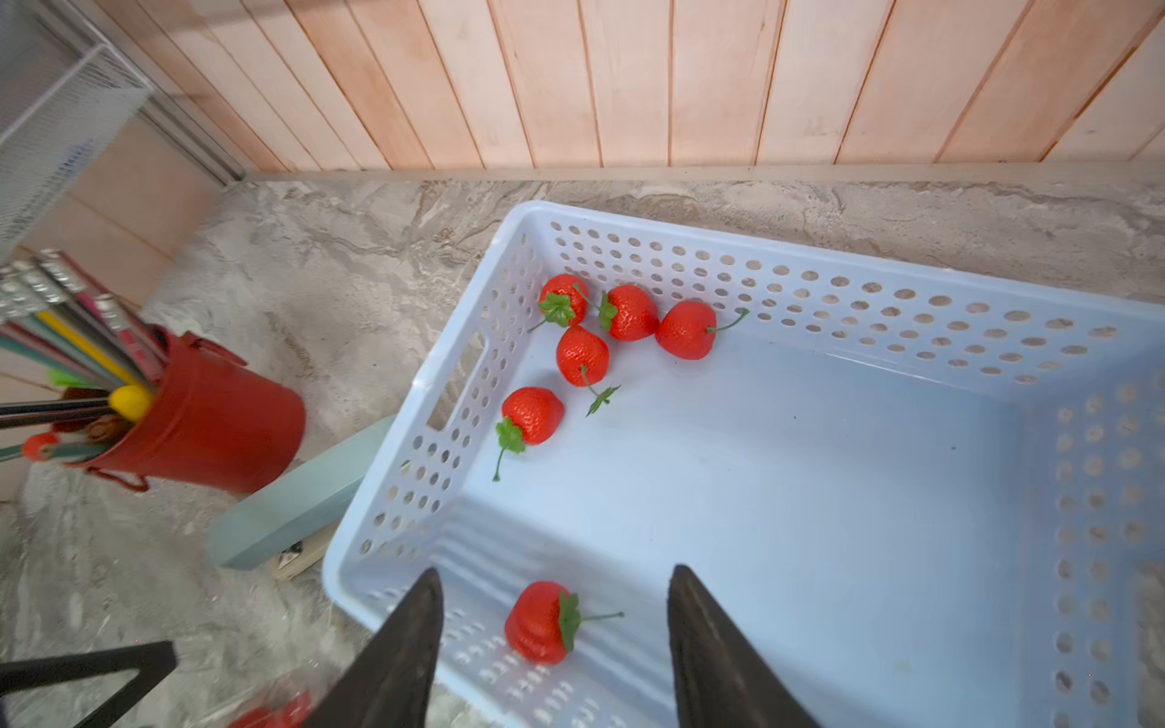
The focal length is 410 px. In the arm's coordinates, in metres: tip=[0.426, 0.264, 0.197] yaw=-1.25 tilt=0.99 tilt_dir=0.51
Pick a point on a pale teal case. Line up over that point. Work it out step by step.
Pale teal case: at (297, 497)
Spot straight below the gripper: (640, 596)
Offset right in the image: about -0.215 m
Offset up in the image: about 0.051 m
Image right, in the arm's axes = (cos(yaw), sin(yaw)) = (cos(-1.25), sin(-1.25)) = (0.315, -0.949)
Image up, in the arm's axes = (-sin(yaw), cos(yaw)) = (0.949, 0.315)
Move = offset right * image right + offset up * image up = -0.215 * (0.315, -0.949) + 0.051 * (0.949, 0.315) = (-0.019, 0.220) m
Target = tip + move = (0.426, 0.264) + (-0.019, 0.220) = (0.407, 0.484) m
Distance to move = sqrt((-0.019)^2 + 0.220^2) = 0.221 m
Lined up before moving (within 0.02 m)? 0.221 >= 0.02, so no
